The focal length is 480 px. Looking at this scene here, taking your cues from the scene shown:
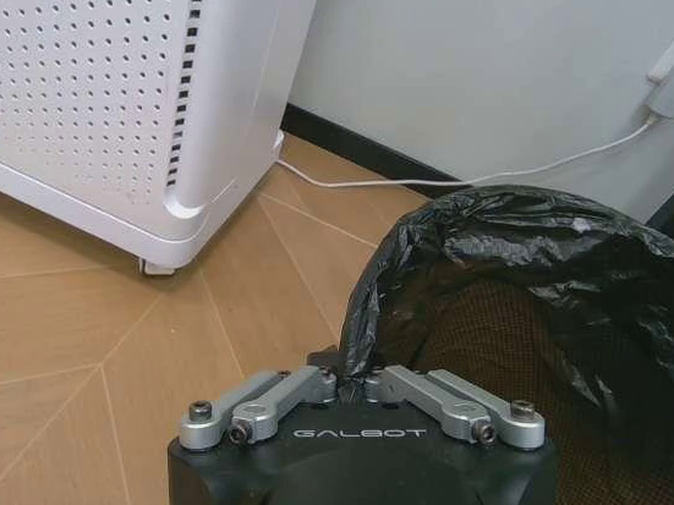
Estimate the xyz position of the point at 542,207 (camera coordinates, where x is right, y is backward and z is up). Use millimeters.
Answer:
(98, -232, 21)

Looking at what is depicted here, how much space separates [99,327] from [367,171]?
0.601 meters

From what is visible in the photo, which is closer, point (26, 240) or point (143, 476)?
point (143, 476)

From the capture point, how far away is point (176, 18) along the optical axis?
37.3 centimetres

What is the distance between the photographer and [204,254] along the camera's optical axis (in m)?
0.659

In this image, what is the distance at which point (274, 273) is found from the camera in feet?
2.231

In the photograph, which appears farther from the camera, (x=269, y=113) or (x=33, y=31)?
(x=269, y=113)

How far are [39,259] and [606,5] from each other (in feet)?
2.842

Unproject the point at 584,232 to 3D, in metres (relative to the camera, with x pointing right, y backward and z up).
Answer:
(0.119, -0.235, 0.009)

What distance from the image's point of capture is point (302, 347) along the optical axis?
23.66 inches

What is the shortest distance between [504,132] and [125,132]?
0.666 metres

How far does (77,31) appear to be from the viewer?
402 millimetres

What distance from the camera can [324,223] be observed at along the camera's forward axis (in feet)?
2.641

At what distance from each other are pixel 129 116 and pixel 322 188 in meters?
0.470

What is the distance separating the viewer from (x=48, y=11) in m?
0.398

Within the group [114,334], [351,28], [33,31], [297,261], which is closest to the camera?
[33,31]

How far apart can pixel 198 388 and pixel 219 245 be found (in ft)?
0.759

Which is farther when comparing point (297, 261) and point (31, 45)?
point (297, 261)

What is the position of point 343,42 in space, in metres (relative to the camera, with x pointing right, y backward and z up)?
(0.011, -0.863, 0.379)

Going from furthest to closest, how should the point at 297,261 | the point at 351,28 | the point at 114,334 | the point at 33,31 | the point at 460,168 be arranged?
the point at 460,168, the point at 351,28, the point at 297,261, the point at 114,334, the point at 33,31

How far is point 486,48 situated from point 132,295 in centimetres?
67.3

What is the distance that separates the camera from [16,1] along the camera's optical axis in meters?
0.401

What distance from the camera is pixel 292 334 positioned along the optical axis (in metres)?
0.612
